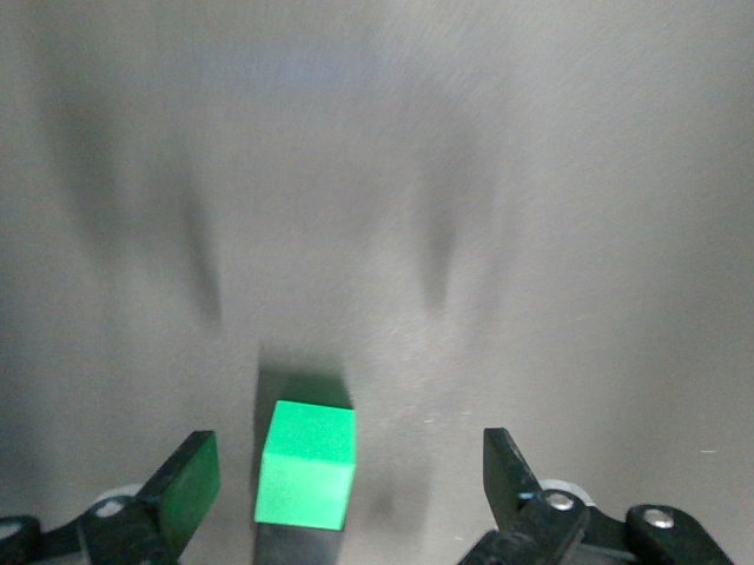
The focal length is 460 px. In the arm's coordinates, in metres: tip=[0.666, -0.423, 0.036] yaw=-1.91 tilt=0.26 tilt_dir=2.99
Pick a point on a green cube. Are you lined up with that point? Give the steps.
Green cube: at (306, 464)
Spot straight below the gripper: (352, 394)
Error right in the image ≈ -0.017 m
Error up in the image ≈ -0.004 m
Image right, in the arm's axes = (cos(yaw), sin(yaw)) = (cos(-1.91), sin(-1.91)) = (-0.333, -0.943)
Image up, in the arm's axes = (-sin(yaw), cos(yaw)) = (0.943, -0.333)
Move = error right * image right + error up * image up = -0.017 * (-0.333, -0.943) + (-0.004) * (0.943, -0.333) = (0.002, 0.017) m
Target = tip + move = (0.666, -0.423) + (0.002, 0.017) = (0.668, -0.406) m
Length of the move = sqrt(0.002^2 + 0.017^2) = 0.017 m
Lined up (within 0.02 m)? 0.017 < 0.02, so yes
